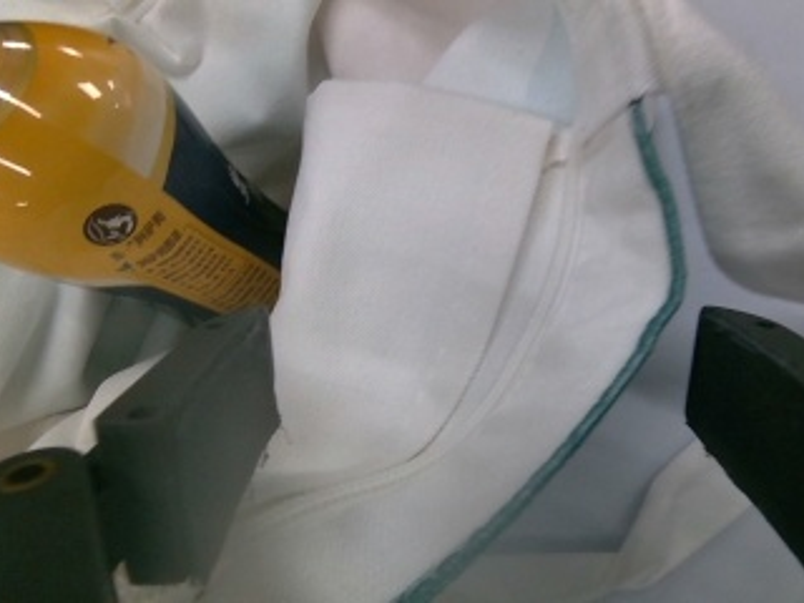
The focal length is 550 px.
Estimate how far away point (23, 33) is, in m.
0.112
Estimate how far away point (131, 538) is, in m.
0.066
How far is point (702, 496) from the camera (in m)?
0.170
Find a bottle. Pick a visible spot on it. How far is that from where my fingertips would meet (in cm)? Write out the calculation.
Where the fingertips would meet: at (477, 332), depth ≈ 11.2 cm
Bottle: at (66, 189), depth ≈ 11.4 cm
Forward = object depth − fingertip depth = 11.4 − 11.2 = 0.2 cm
Right of the fingertips ≈ -8.6 cm
Down from the fingertips ≈ -3.0 cm
Straight-line distance = √(forward² + right² + down²) = √(0.2² + (-8.6)² + (-3.0)²) = 9.1 cm
